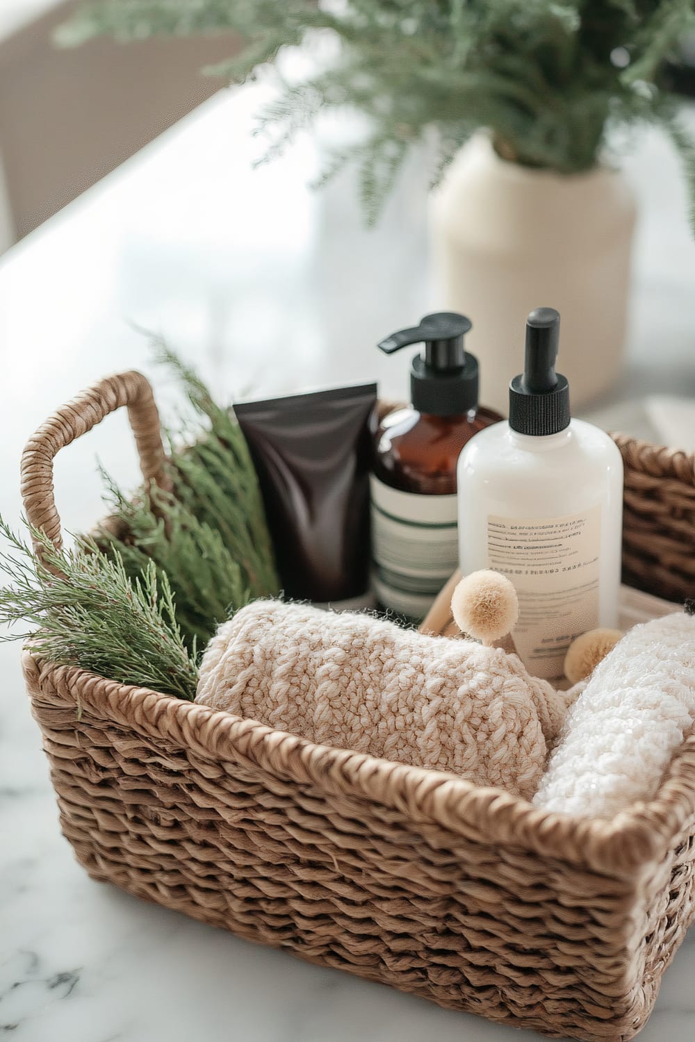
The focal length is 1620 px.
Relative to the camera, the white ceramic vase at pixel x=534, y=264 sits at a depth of 39.4 in.
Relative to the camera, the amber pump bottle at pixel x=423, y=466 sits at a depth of 31.6 in.
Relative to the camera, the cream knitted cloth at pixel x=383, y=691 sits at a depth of 26.8 in.
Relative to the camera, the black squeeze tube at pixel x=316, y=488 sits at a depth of 33.1 in.
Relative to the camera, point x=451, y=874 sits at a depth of 25.1 in.
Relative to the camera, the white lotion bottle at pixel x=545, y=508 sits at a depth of 28.9 in.
